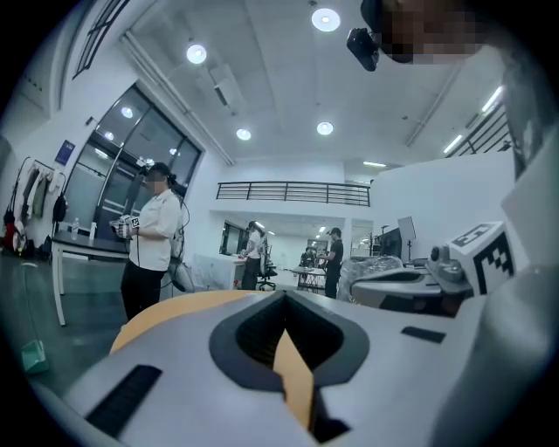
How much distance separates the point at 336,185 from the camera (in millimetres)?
4156

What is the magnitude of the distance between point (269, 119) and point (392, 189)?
13.824ft

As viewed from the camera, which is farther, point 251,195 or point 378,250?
point 251,195

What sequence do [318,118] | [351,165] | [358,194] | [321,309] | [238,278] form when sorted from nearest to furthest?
[321,309], [238,278], [318,118], [358,194], [351,165]

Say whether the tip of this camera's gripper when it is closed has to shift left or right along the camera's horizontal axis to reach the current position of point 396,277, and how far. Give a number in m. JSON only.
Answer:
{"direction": "right", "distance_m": 0.150}

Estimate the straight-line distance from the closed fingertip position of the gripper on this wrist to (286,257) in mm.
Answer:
5119

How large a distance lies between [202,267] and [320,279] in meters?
3.162

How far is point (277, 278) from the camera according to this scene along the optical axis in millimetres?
3962

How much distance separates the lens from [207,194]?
4.520m

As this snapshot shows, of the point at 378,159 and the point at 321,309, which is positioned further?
the point at 378,159

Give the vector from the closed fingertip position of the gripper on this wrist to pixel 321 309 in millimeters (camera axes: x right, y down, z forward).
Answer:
(17, 0, -37)

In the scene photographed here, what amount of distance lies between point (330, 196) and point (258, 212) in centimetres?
247.7

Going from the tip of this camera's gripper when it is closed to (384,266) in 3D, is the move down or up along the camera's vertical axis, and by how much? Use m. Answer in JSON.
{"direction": "down", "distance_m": 0.344}

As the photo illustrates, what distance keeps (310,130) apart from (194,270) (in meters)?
5.087

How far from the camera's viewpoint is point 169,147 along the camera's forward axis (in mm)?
2978

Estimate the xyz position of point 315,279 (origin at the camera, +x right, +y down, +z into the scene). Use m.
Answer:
(1.021, 1.663, 3.699)

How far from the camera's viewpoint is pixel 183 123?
2954mm

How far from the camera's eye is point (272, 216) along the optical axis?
14.946 feet

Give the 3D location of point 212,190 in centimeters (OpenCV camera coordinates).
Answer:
(-269.3, -131.6, 474.1)

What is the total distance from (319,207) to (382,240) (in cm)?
210.4

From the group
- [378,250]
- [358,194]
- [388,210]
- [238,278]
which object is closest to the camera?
[378,250]

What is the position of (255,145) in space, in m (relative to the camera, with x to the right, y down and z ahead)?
(-1.006, -3.061, 4.608)

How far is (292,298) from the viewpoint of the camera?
3.74 inches

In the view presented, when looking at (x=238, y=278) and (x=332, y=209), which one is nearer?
(x=238, y=278)

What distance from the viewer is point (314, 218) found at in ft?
13.785

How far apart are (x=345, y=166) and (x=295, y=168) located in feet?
6.694

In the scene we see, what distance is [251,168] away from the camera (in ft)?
16.328
